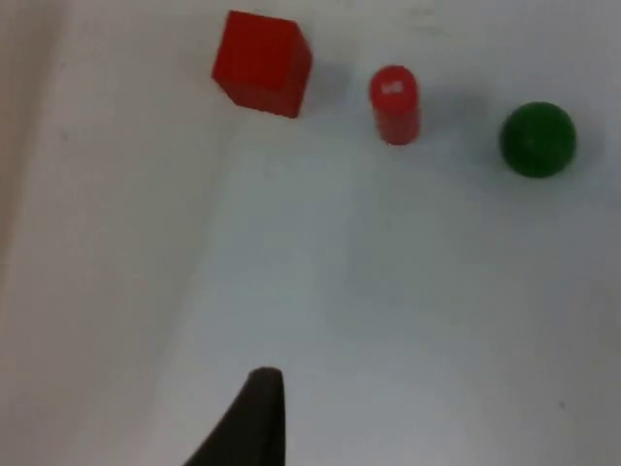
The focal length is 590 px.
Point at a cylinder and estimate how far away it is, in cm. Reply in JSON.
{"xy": [393, 89], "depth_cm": 32.4}
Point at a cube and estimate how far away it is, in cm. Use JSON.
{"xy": [264, 60], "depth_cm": 37.1}
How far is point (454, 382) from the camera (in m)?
0.363
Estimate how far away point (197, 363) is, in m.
0.397
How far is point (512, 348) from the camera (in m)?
0.361
